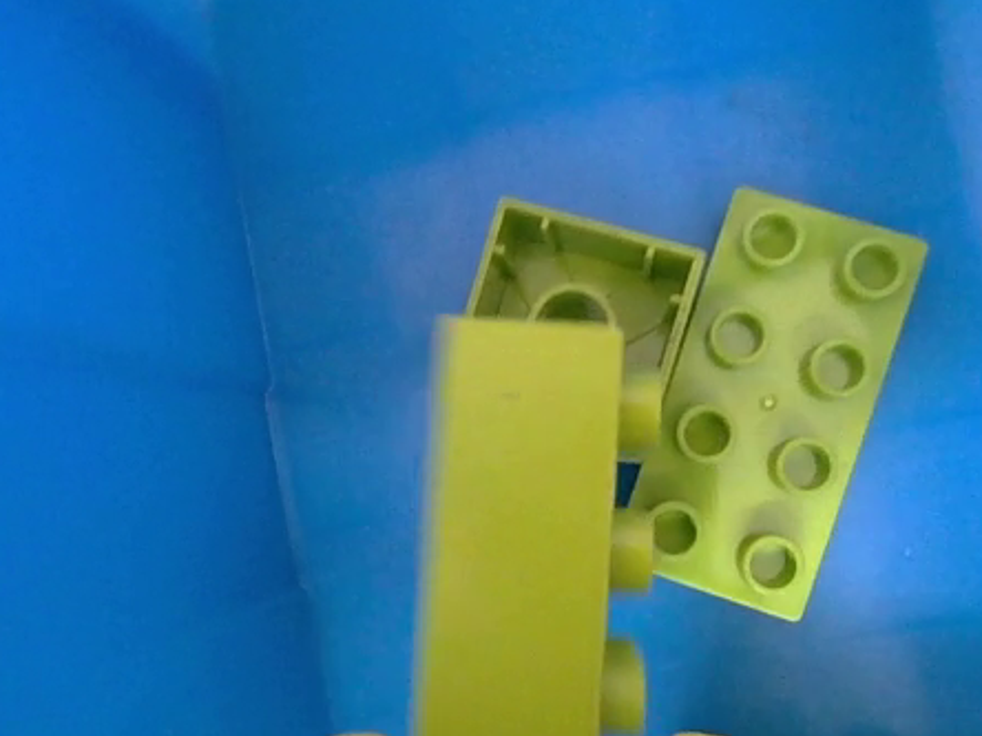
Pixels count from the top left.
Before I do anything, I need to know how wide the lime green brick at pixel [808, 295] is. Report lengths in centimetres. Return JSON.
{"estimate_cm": 3.1}
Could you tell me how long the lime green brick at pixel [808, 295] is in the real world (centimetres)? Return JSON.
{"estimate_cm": 6.2}
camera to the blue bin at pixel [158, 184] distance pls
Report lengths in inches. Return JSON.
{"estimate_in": 5.1}
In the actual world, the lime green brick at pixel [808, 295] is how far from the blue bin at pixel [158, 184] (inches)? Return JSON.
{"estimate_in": 4.0}
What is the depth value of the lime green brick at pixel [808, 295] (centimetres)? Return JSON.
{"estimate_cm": 13.4}
